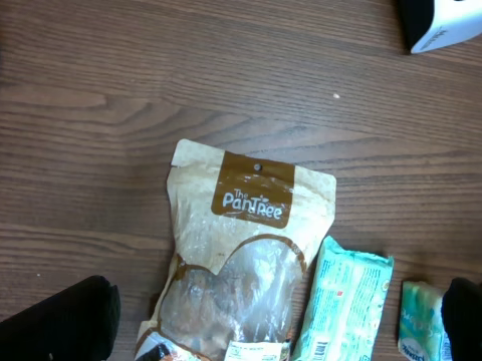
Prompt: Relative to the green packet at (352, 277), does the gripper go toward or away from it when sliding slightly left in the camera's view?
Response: away from

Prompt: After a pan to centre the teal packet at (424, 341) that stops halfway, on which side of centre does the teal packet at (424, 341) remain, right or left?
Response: right

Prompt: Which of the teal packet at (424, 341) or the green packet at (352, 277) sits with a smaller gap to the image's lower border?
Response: the teal packet

